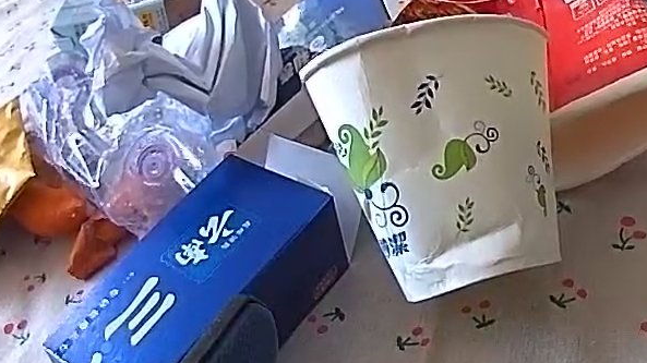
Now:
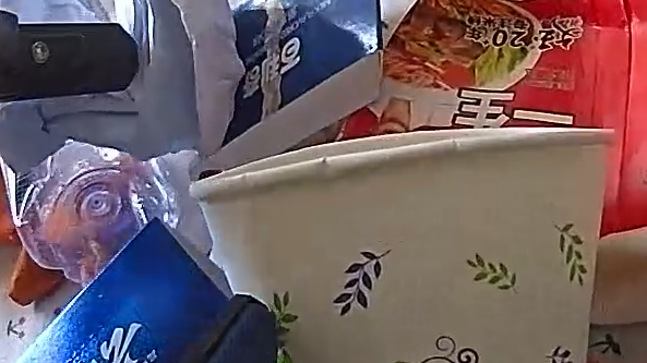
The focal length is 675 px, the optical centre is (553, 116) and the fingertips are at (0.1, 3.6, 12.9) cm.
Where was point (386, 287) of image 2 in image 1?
[441, 96]
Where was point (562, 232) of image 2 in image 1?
[531, 76]
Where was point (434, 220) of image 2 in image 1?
[464, 60]
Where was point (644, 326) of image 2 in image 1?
[583, 190]
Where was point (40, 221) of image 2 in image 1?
[111, 183]
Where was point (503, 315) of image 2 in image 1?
[507, 112]
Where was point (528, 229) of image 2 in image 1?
[514, 68]
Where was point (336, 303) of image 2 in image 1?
[413, 108]
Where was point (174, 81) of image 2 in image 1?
[242, 66]
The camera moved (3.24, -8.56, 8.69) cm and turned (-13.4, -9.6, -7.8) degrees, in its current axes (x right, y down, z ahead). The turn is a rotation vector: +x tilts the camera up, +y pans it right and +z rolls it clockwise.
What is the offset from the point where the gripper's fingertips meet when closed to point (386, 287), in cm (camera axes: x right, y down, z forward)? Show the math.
Same point in image 1: (441, 96)
Lens distortion: small
With the camera's turn undone = (441, 96) rotated by (13.4, 9.6, 7.8) degrees = (568, -72)
Shift in y = -72 − 287 = -359 px
Pixels from centre = -72 − 116 = -188 px
Depth = (focal length × move down − pixels from centre × move ahead) ÷ shift = (675 × (-8.56) − (-188) × 8.69) ÷ (-359) = (-5778 − (-1633.72)) ÷ (-359) = -4144.28 ÷ (-359) = 11.5 cm
Right of the camera ≈ -3.0 cm
Down from the camera ≈ 3.1 cm
From the fingertips = (right, down, depth) − fingertips = (-3.0, 3.1, 11.5) − (0.1, 3.6, 12.9) = (-3.1, -0.5, -1.4) cm
Between the fingers? maybe
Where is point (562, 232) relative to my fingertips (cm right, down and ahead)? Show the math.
Same point in image 1: (531, 76)
Lens distortion: small
With the camera's turn undone = (531, 76) rotated by (13.4, 9.6, 7.8) degrees = (664, -84)
Shift in y = -84 − 232 = -316 px
Pixels from centre = -84 − 116 = -200 px
Depth = (focal length × move down − pixels from centre × move ahead) ÷ shift = (675 × (-8.56) − (-200) × 8.69) ÷ (-316) = (-5778 − (-1738)) ÷ (-316) = -4040 ÷ (-316) = 12.8 cm
Right of the camera = (x − centre x) × depth ÷ focal length = (562 − 553) × 12.8 ÷ 675 = 0.2 cm
Down from the camera = (y − centre y) × depth ÷ focal length = (232 − 116) × 12.8 ÷ 675 = 2.2 cm
From the fingertips = (right, down, depth) − fingertips = (0.2, 2.2, 12.8) − (0.1, 3.6, 12.9) = (0.1, -1.4, -0.1) cm
Between the fingers? maybe
